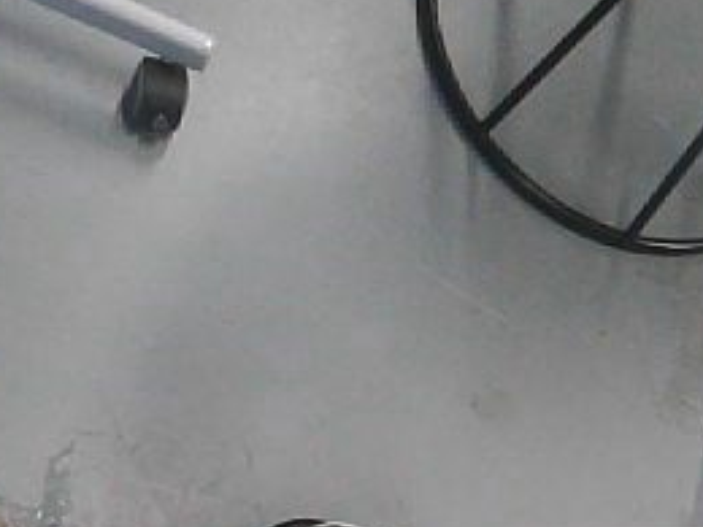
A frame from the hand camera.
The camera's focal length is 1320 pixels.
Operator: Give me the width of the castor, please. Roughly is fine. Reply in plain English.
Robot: To grasp the castor, the gripper must open about 5 cm.
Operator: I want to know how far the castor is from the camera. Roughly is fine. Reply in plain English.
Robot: Relative to the camera, the castor sits at a depth of 112 cm.
